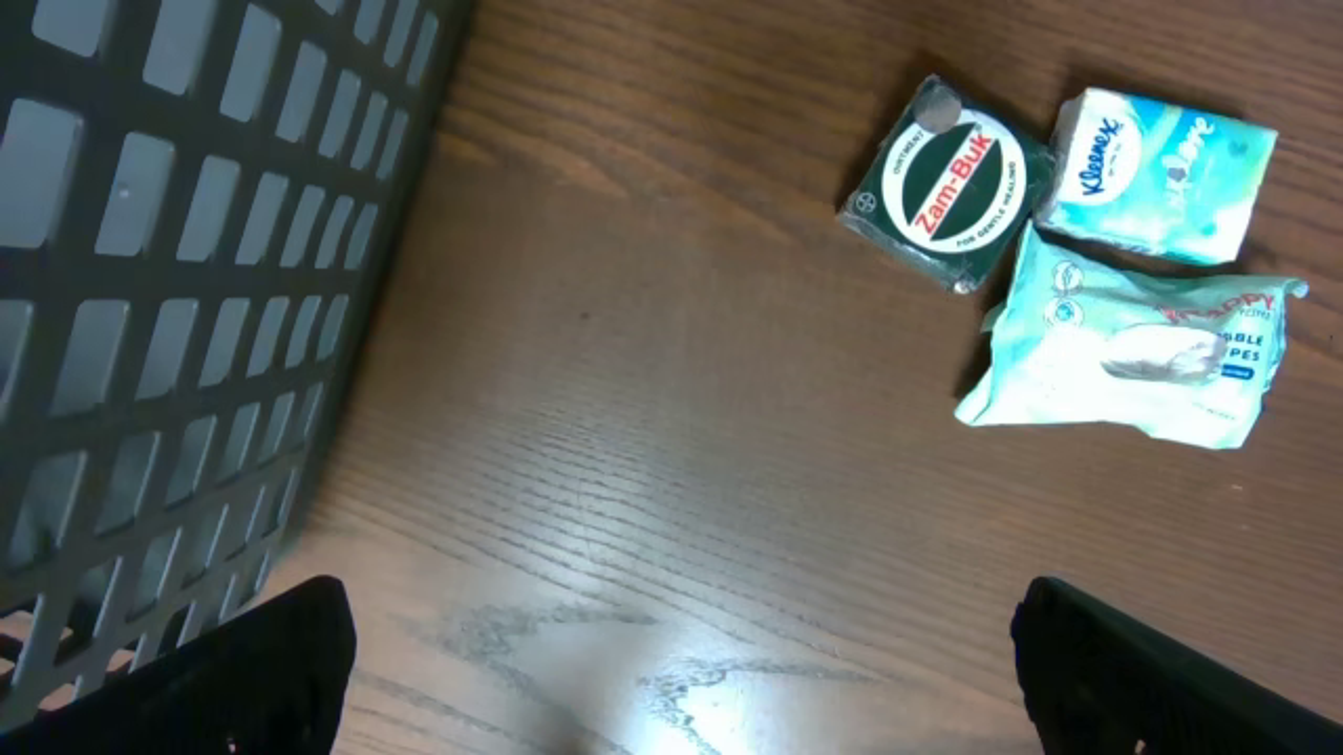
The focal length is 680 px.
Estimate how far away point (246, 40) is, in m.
0.154
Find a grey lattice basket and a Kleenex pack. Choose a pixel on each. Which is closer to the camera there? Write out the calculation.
Grey lattice basket: at (217, 118), depth ≈ 15.4 cm
Kleenex pack: at (1163, 164), depth ≈ 25.7 cm
Compare the depths: 15.4 < 25.7
Closer: grey lattice basket
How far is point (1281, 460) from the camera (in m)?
0.292
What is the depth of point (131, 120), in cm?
13.2
